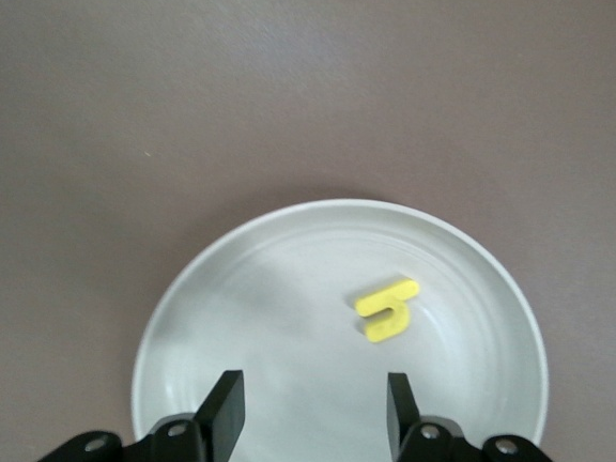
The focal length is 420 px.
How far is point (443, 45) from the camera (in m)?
0.201
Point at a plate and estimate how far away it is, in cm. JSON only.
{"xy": [260, 306], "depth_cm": 20.8}
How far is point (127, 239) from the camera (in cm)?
20.4
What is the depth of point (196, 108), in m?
0.198
